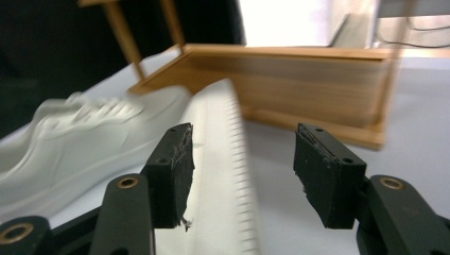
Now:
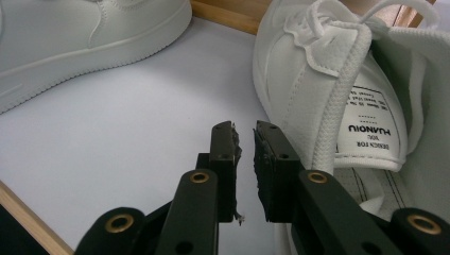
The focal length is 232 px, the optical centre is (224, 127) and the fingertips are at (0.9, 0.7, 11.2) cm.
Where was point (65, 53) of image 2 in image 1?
[103, 160]
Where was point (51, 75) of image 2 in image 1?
[94, 178]
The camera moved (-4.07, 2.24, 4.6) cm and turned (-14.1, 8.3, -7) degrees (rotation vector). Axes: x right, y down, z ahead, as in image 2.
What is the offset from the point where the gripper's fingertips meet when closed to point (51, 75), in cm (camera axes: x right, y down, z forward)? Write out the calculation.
Match in image 1: (94, 178)
Lens distortion: small
With the camera's turn undone = (94, 178) rotated by (14.1, -8.3, 7) degrees = (46, 103)
Shift in y = 103 − 75 = 28 px
Pixels from centre = 103 − 127 = -24 px
Depth = (focal length × move down − pixels from centre × move ahead) / shift = (232 × 2.24 − (-24) × 4.6) / 28 = (519.68 − (-110.4)) / 28 = 630.08 / 28 = 22.5 cm
Right of the camera ≈ -17.0 cm
Down from the camera ≈ -5.0 cm
From the fingertips = (right, down, depth) − fingertips = (-17.0, -5.0, 22.5) − (0.9, 0.7, 11.2) = (-17.9, -5.7, 11.3) cm
Between the fingers? no
